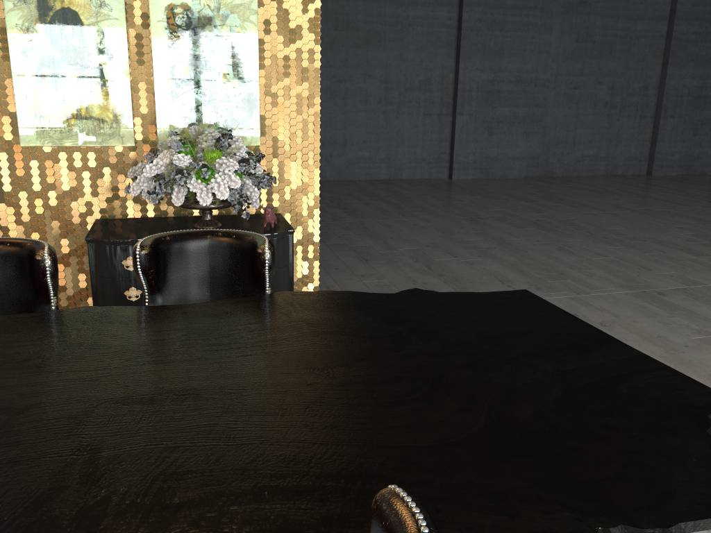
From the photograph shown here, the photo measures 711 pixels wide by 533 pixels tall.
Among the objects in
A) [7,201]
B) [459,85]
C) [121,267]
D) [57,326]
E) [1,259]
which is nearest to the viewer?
[57,326]

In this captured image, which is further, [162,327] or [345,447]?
[162,327]

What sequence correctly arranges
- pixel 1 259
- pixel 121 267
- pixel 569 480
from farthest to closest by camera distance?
pixel 121 267 → pixel 1 259 → pixel 569 480

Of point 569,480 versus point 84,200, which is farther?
point 84,200

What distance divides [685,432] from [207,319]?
1330 mm

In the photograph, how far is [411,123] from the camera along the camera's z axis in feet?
38.9

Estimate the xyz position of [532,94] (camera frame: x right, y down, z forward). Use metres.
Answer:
(3.51, -3.29, 12.22)

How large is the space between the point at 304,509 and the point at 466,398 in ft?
1.78

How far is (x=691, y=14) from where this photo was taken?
41.8 ft

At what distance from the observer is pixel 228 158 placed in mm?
3809

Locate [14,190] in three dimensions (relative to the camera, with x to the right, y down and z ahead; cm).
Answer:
(-229, -47, 413)

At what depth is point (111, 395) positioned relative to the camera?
1.44 metres

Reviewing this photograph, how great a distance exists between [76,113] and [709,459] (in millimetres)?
4071

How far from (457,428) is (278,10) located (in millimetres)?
3722

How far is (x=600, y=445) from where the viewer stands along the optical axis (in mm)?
1276

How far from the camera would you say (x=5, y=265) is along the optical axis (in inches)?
84.1

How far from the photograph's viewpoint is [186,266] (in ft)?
7.59

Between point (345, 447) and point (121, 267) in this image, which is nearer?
point (345, 447)

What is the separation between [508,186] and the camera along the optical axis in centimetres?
1146

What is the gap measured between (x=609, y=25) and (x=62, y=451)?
1366 centimetres

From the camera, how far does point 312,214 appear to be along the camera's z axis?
4745 millimetres

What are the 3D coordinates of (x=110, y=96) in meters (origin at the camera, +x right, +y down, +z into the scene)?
(-1.64, -1.10, 4.11)

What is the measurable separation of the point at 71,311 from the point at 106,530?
113 cm
